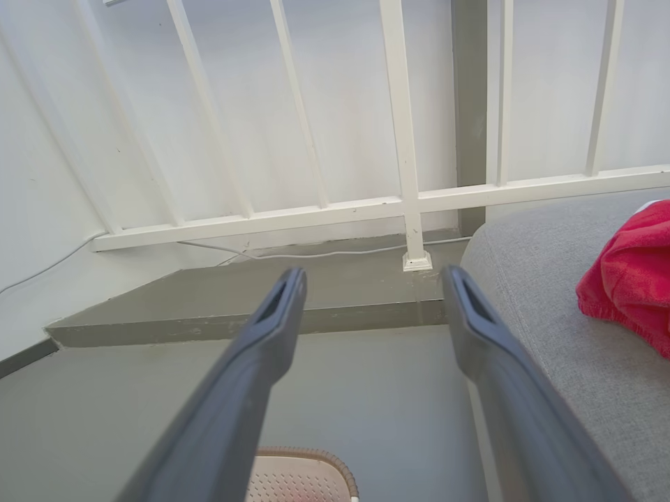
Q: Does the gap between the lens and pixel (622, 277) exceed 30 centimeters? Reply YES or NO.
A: NO
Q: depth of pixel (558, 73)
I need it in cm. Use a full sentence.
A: Pixel (558, 73) sits 76.8 centimeters from the camera.
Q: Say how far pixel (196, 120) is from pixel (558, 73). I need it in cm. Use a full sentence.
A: Measured point to point, pixel (196, 120) and pixel (558, 73) are 95.1 centimeters apart.
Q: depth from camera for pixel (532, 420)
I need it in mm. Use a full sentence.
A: Pixel (532, 420) sits 58 millimeters from the camera.
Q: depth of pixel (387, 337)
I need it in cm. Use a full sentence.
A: The camera sees pixel (387, 337) at a depth of 75.5 centimeters.
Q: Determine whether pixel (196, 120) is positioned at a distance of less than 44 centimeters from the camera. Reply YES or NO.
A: NO
